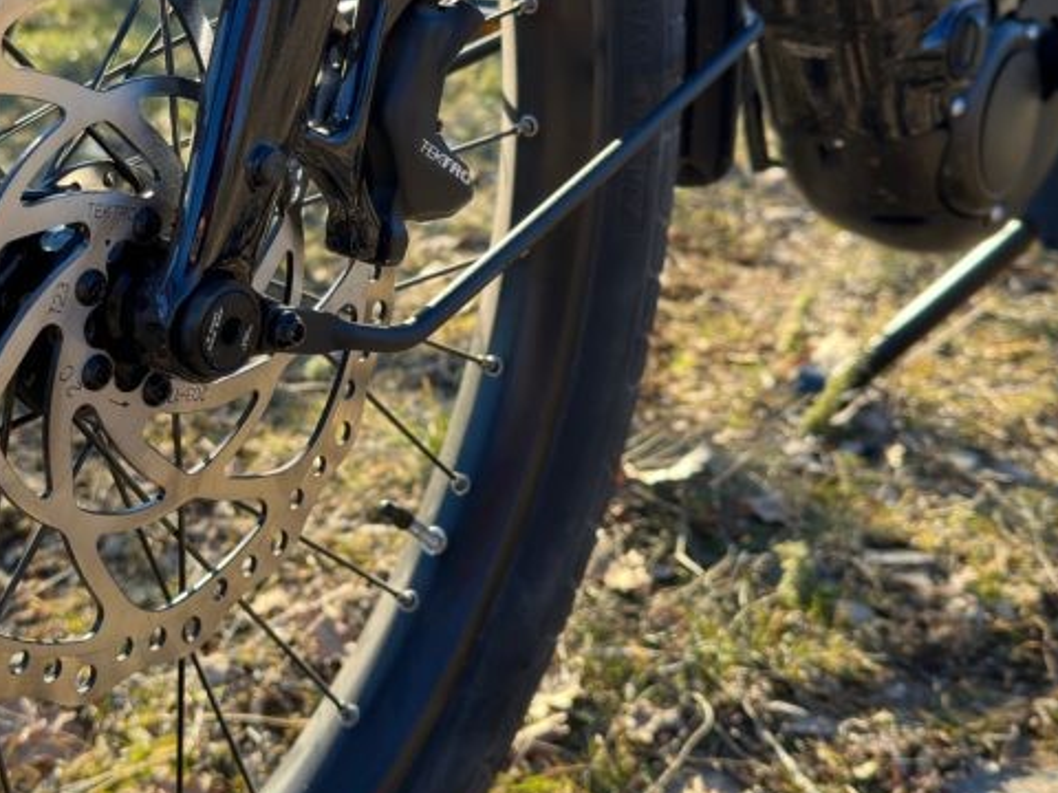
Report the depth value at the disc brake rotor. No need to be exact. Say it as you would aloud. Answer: Five hundred forty-four millimetres.
